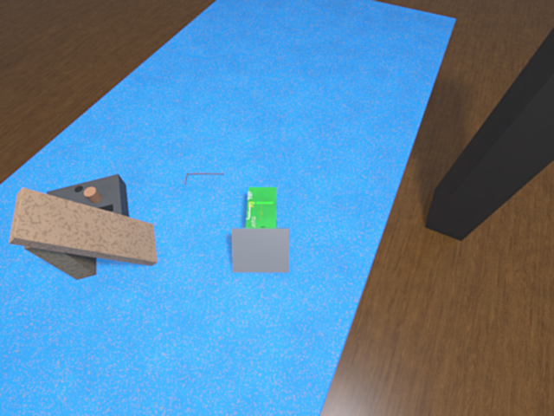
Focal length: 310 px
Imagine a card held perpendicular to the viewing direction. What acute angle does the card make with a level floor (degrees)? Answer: 32
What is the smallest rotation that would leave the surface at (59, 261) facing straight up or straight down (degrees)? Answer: 90
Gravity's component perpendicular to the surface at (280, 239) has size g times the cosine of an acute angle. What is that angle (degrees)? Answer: 42
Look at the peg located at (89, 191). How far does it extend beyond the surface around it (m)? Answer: 0.022
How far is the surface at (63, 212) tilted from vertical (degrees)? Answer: 36
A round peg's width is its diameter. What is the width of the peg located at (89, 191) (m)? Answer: 0.021
